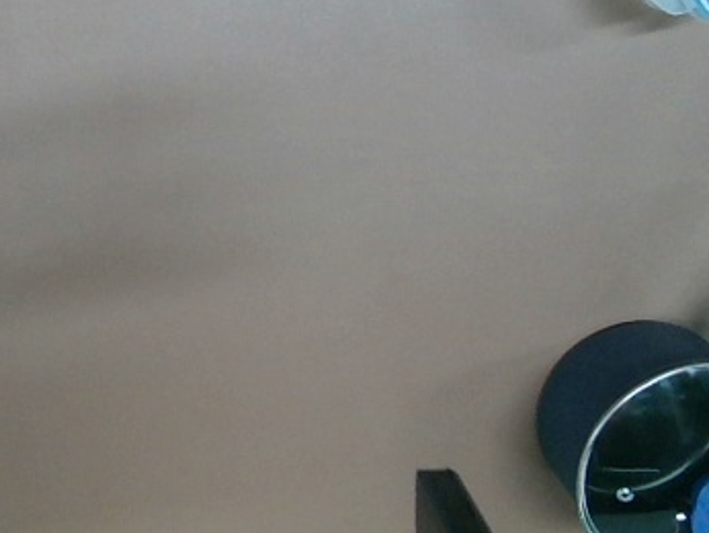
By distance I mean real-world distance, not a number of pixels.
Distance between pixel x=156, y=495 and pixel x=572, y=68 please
457 mm
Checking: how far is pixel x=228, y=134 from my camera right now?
555 mm
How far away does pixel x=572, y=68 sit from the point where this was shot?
587 mm
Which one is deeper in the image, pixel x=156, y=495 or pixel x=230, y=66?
pixel x=156, y=495
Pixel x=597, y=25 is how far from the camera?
579 mm
